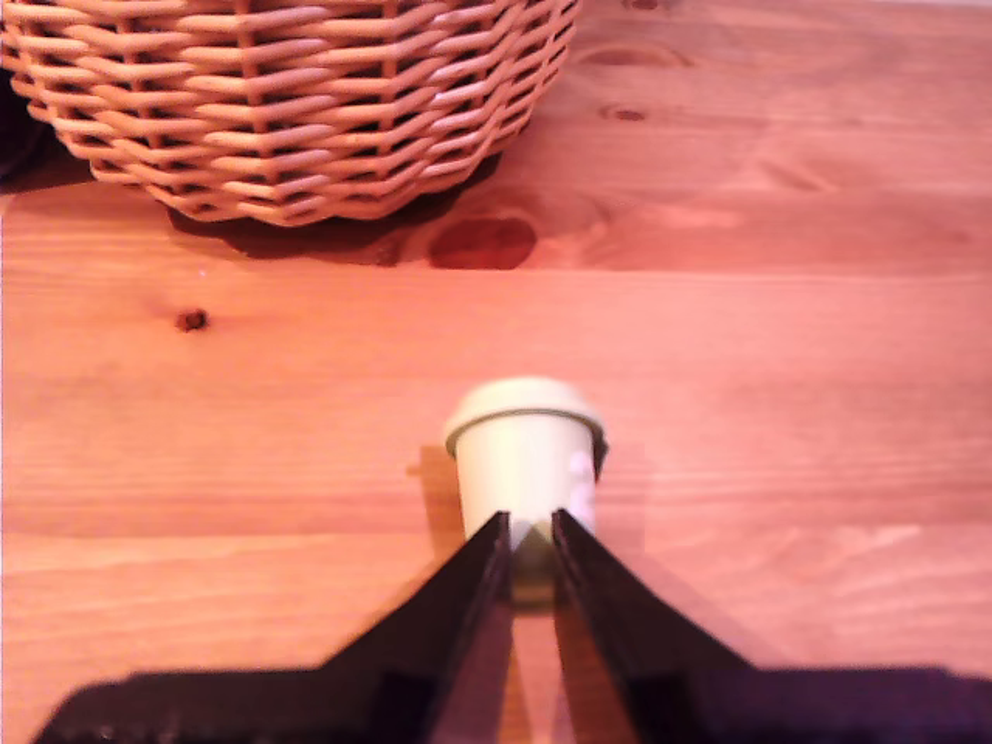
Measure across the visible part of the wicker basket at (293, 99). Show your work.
Real size ≈ 15.0 cm
Edge pixels: (30, 113), (530, 113)
Apparent size = 530 - 30 = 500 px
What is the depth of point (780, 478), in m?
0.178
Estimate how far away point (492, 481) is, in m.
0.136
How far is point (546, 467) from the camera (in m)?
0.135
